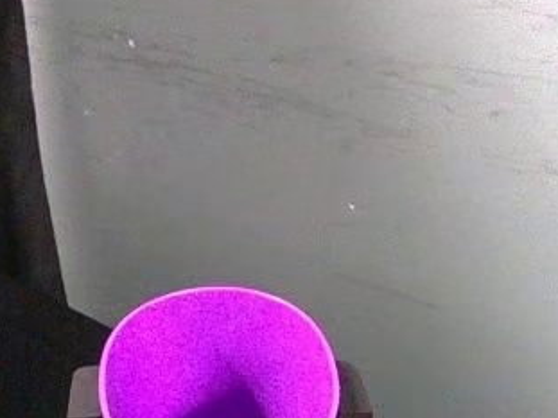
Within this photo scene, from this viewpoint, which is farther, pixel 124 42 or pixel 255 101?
pixel 124 42

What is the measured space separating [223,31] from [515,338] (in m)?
0.449

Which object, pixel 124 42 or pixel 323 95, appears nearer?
pixel 323 95

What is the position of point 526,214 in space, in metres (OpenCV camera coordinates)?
(0.232, 0.003, 0.719)

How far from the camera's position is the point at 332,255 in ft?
2.778

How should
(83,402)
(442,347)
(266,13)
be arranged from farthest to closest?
1. (442,347)
2. (266,13)
3. (83,402)

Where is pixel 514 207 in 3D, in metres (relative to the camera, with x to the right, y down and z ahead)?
(0.222, -0.004, 0.722)

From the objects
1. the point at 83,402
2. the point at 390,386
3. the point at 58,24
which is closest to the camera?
the point at 83,402

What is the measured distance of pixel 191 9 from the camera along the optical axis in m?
0.817

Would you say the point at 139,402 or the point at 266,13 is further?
the point at 266,13

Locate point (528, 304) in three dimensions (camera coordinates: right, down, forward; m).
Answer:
(0.241, 0.091, 0.754)

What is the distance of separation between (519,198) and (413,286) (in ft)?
0.515

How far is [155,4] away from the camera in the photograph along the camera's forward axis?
839mm

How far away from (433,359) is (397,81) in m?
0.314

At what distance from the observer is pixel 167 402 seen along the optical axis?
0.568ft

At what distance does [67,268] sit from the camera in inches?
44.15

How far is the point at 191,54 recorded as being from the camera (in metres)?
0.840

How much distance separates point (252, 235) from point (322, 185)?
128mm

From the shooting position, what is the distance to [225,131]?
857 mm

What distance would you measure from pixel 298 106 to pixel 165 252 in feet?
1.031

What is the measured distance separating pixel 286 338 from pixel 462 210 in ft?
2.000

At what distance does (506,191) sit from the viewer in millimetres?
720

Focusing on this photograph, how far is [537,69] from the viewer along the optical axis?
26.12 inches
